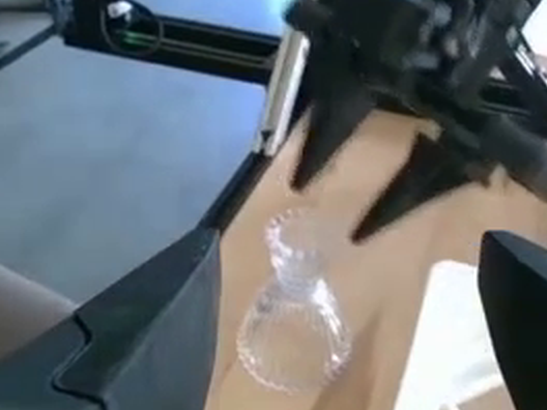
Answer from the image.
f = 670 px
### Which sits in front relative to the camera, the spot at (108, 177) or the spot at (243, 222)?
The spot at (243, 222) sits closer.

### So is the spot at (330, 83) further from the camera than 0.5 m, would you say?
No.

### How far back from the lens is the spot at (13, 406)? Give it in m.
I'd say 0.06 m.

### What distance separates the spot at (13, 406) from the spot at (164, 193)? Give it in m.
Roughly 1.78 m in a straight line.

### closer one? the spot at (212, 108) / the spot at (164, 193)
That's the spot at (164, 193).

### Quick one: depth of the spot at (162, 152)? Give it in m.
The spot at (162, 152) sits about 1.97 m away.

